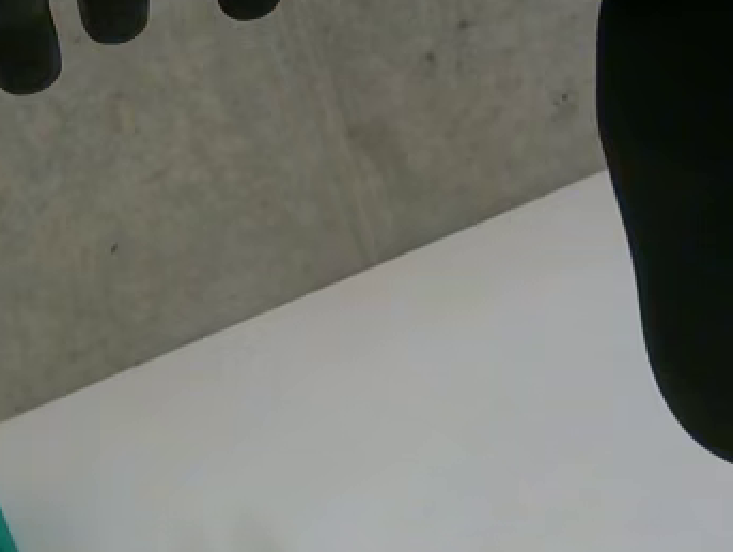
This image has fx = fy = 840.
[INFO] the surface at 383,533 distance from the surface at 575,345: 176 millimetres
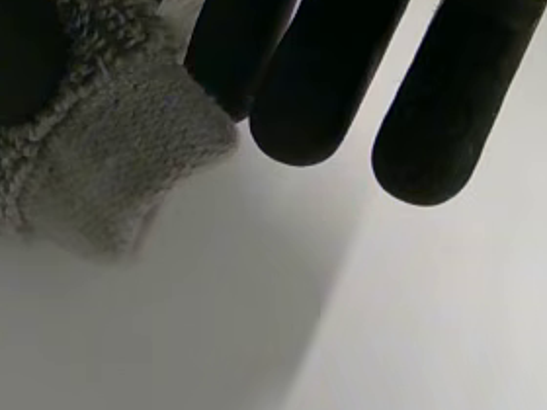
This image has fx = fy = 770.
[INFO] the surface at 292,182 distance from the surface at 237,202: 22 millimetres
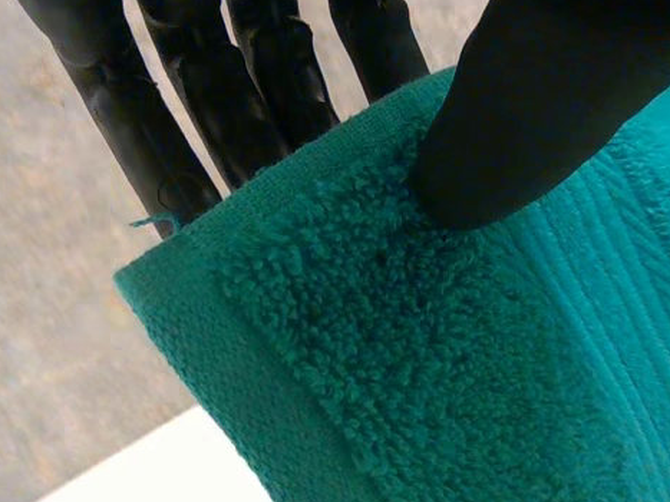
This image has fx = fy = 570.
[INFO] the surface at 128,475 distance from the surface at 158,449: 39 millimetres
